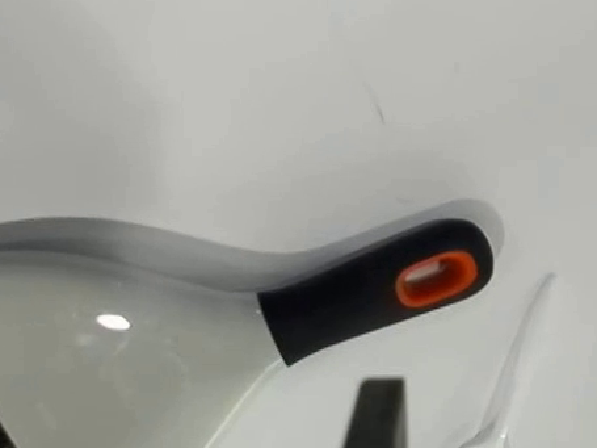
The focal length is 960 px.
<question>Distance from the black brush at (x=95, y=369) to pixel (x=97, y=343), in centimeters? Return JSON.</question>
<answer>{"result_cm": 1.2}</answer>
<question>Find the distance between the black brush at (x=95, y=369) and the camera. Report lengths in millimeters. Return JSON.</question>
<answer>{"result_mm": 417}</answer>
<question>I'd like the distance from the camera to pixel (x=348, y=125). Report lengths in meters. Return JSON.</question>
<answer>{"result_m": 0.419}</answer>
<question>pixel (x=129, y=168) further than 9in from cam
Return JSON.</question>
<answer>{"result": true}</answer>
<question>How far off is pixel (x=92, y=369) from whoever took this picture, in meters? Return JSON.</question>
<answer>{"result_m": 0.417}</answer>
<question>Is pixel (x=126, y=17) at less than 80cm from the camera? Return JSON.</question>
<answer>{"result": true}</answer>
